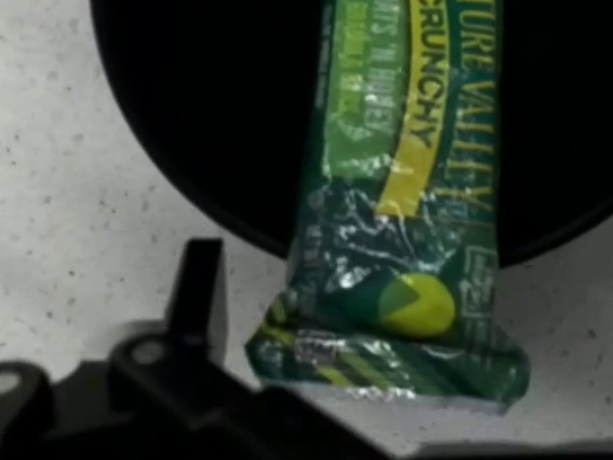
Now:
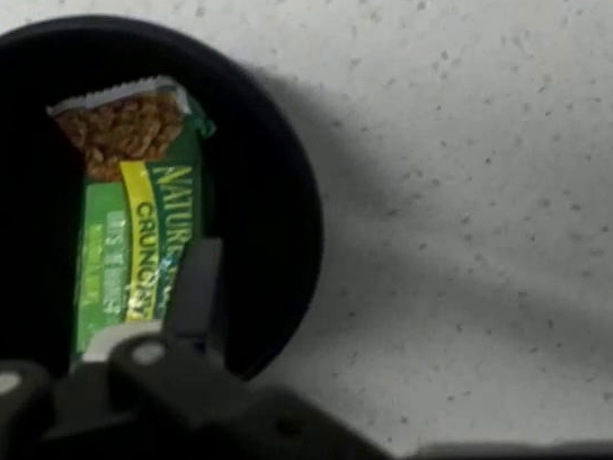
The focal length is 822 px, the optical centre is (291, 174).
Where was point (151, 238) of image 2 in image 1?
[438, 37]
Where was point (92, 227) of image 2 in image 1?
[351, 4]
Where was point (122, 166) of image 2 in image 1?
out of view
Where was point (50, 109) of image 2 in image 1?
out of view
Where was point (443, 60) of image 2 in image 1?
out of view
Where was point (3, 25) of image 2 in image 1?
out of view
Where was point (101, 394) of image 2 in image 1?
on the gripper
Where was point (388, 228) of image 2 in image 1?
out of view
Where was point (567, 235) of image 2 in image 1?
out of view
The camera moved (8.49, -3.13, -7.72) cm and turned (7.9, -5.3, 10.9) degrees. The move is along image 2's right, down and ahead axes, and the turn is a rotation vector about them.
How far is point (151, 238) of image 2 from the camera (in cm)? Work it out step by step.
In image 1: (438, 37)
Lens distortion: small
Corrected for the turn = (438, 37) rotated by (-7.9, 5.3, -10.9) degrees = (496, 117)
Parallax in x = 496 - 151 = 345 px
Pixels from centre = 496 - 291 = 205 px
Depth = (focal length × move right - pixels from centre × move ahead) / parallax = (822 × 8.49 - 205 × (-7.72)) / 345 = (6978.78 - (-1582.6)) / 345 = 8561.38 / 345 = 24.8 cm
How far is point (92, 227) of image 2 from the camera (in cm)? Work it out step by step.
In image 1: (351, 4)
Lens distortion: small
Corrected for the turn = (351, 4) rotated by (-7.9, 5.3, -10.9) degrees = (404, 103)
Parallax in x = 404 - 92 = 312 px
Pixels from centre = 404 - 291 = 113 px
Depth = (focal length × move right - pixels from centre × move ahead) / parallax = (822 × 8.49 - 113 × (-7.72)) / 312 = (6978.78 - (-872.36)) / 312 = 7851.14 / 312 = 25.2 cm
